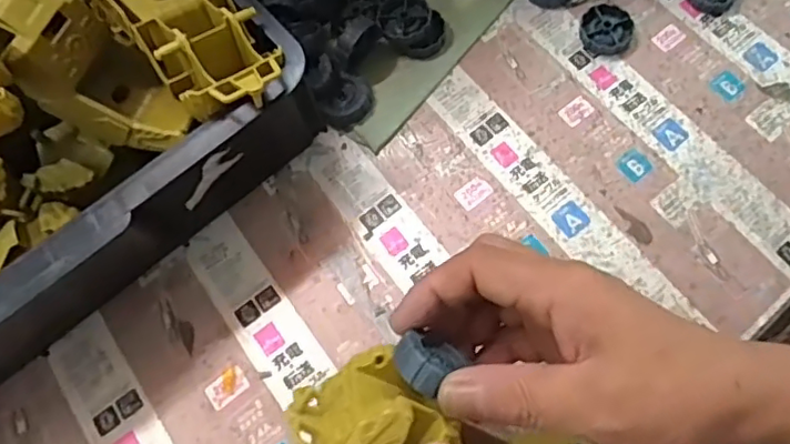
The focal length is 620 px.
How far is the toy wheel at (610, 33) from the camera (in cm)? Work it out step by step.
Edge pixels: (578, 30), (634, 30)
Physical span ~ 4.2 cm
Apparent span = 634 - 578 = 56 px
Distance from the camera = focal length * physical span / apparent span = 620 * 4.2 / 56 = 46.5 cm
